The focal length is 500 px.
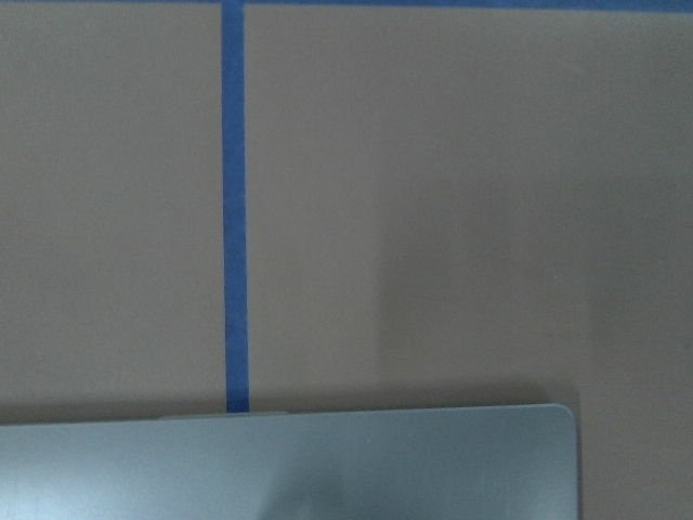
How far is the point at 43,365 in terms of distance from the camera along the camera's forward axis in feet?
0.716

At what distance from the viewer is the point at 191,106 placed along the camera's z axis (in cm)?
22.3

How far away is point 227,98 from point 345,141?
56 mm

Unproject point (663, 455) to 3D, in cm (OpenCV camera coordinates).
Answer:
(14.7, 8.9, 23.3)

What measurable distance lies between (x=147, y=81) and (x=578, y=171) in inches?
7.82

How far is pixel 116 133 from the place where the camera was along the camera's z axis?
0.725 ft

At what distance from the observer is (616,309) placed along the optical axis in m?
0.233

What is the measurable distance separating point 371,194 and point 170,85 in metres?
0.101

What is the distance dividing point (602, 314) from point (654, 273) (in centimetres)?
3.2

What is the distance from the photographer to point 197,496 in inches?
8.35

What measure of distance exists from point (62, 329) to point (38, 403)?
0.033 meters

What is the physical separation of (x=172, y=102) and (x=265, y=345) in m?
0.115

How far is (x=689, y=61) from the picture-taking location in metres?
0.236

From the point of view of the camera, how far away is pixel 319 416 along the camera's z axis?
215 mm

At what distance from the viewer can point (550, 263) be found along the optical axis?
231 millimetres

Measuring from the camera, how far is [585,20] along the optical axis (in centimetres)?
23.3

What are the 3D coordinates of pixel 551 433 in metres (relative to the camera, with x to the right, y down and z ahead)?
(0.089, 0.074, 0.219)

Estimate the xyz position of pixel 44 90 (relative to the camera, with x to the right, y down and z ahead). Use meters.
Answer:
(-0.132, -0.075, 0.219)

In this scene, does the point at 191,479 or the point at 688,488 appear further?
the point at 688,488
